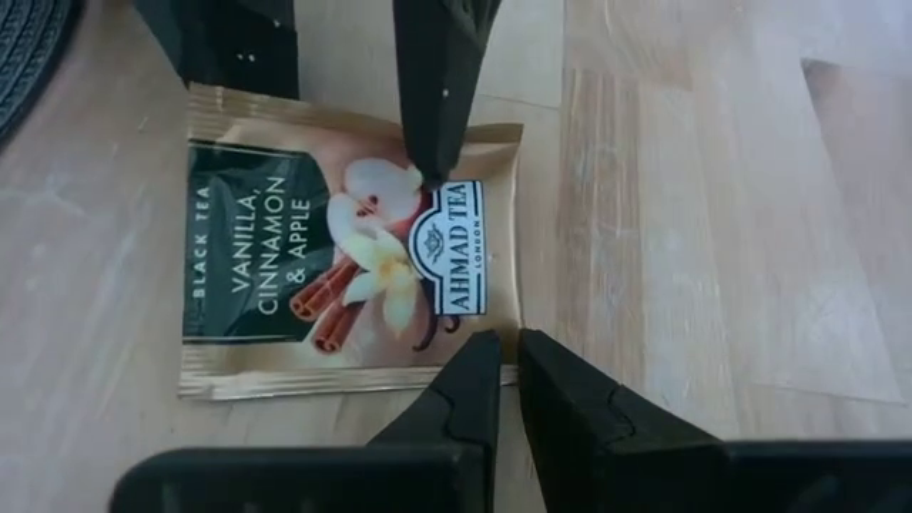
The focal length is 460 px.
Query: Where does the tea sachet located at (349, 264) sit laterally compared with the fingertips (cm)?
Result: It comes to 3.4 cm to the left.
